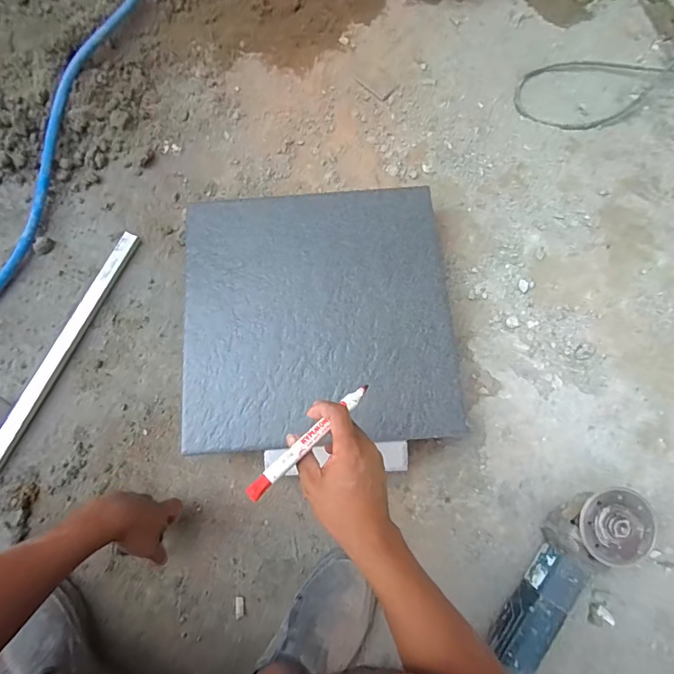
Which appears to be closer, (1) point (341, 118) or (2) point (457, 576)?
(2) point (457, 576)

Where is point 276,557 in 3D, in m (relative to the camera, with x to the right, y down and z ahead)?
(-0.091, 0.328, 0.626)

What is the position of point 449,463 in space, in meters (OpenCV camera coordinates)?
(0.174, 0.196, 0.660)

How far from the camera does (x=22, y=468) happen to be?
65.2cm

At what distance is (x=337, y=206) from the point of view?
2.235 feet

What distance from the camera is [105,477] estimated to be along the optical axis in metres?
0.650

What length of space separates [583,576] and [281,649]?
1.290 ft

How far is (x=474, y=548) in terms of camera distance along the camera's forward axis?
627 mm

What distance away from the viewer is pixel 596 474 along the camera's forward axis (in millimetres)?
641

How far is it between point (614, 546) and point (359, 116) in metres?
0.825

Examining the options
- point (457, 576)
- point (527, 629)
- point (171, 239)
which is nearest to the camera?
point (527, 629)

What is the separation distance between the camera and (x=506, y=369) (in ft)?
2.207

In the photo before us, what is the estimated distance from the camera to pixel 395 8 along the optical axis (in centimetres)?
92.0

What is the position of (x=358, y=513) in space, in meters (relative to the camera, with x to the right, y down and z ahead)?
(0.018, 0.158, 0.378)

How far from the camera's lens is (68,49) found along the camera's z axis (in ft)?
2.669

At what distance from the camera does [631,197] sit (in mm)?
746

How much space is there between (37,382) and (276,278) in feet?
1.419

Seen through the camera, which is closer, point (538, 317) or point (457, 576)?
point (457, 576)

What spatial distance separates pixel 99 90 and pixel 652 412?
1.139 m

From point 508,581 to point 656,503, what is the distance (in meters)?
0.249

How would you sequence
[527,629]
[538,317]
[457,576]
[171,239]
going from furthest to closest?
[171,239]
[538,317]
[457,576]
[527,629]

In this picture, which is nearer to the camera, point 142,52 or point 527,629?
point 527,629

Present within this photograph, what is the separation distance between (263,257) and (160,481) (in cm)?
38.6
